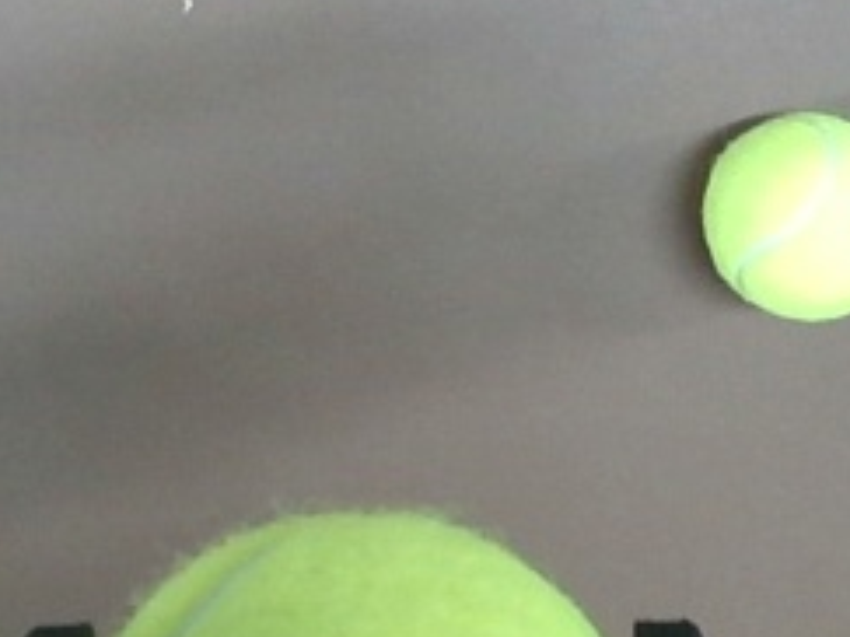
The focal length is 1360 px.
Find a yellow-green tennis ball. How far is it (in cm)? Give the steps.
Pixel: (806, 211)
Edge pixels: (809, 113), (809, 320)
Apparent size = 320 − 113 = 207 px
Actual size ≈ 6.6 cm
Depth = focal length × actual size / apparent size = 1360 × 6.6 / 207 = 43.4 cm
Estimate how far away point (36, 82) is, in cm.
47.1
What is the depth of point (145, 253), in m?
0.481
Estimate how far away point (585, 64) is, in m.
0.471
